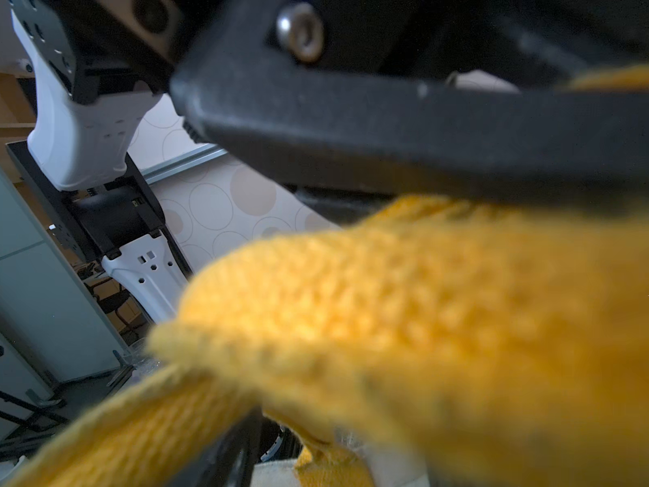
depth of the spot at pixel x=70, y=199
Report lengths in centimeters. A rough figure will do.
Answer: 29 centimeters
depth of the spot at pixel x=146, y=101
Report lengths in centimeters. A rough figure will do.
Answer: 20 centimeters
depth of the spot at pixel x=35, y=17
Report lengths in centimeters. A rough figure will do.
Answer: 13 centimeters
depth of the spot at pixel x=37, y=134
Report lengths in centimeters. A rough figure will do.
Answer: 23 centimeters
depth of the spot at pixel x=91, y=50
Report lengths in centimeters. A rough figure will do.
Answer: 14 centimeters
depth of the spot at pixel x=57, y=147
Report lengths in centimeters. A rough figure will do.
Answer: 22 centimeters
